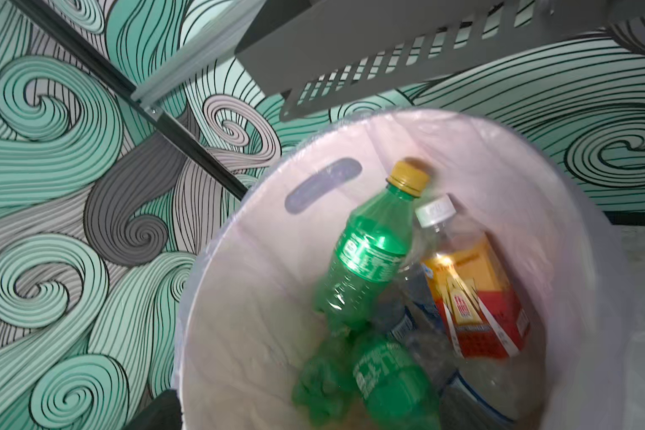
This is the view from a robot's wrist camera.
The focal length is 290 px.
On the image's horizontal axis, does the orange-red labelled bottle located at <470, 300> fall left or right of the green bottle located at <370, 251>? right
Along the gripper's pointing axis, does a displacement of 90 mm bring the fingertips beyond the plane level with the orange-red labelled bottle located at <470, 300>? nope
